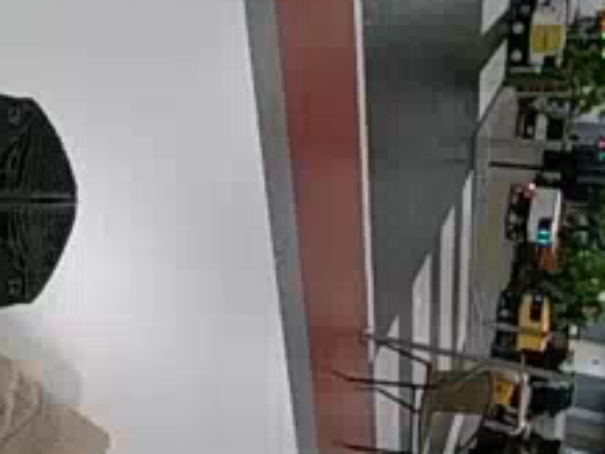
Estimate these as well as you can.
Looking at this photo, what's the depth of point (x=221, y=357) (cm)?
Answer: About 56.1 centimetres from the camera.
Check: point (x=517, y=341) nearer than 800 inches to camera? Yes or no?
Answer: Yes.
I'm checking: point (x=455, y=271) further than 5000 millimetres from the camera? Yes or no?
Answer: Yes.
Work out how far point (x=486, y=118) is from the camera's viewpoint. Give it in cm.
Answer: It's roughly 697.9 centimetres from the lens.
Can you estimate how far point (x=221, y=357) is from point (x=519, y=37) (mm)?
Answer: Somewhere around 8881 millimetres.
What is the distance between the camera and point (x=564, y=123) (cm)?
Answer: Maybe 867.6 centimetres.
